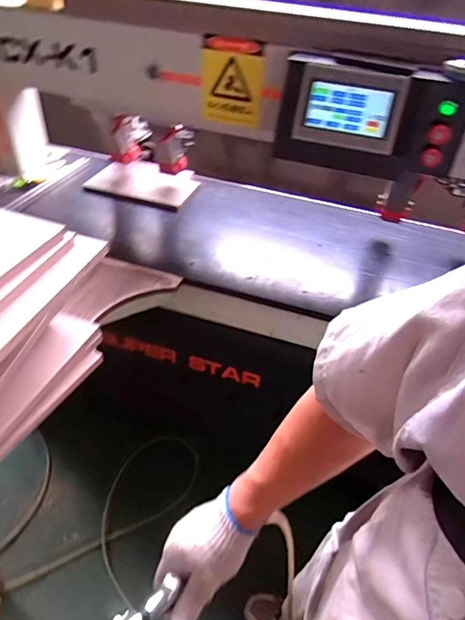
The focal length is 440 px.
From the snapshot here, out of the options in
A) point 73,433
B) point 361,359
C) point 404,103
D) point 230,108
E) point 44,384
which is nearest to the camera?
point 361,359

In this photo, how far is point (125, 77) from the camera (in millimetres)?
1201

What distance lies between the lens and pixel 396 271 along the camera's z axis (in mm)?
1236

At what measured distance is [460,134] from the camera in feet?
3.276

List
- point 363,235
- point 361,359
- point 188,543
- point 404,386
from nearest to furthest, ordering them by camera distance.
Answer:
point 404,386 < point 361,359 < point 188,543 < point 363,235

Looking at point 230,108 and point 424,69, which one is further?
point 230,108

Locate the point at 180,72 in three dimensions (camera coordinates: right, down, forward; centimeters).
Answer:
(-13.9, -63.8, 117.6)

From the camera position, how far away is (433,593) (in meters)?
0.247

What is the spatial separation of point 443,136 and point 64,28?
3.274 feet

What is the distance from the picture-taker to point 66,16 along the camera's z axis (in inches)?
44.75

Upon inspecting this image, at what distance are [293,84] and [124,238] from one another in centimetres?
72.2

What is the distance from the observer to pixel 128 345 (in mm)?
1319

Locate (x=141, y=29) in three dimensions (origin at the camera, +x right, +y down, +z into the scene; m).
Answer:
(-0.231, -0.718, 1.118)

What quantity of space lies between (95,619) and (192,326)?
2.781 feet

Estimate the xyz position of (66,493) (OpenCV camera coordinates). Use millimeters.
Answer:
(-557, 615, 1530)

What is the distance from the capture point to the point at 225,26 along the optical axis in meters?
1.060

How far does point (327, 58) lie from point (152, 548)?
145.6 centimetres

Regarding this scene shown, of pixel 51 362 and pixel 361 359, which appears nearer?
pixel 361 359

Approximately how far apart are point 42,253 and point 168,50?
0.772 metres

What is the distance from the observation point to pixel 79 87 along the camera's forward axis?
4.207 ft

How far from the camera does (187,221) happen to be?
1.356 meters

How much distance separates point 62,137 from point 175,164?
493 mm
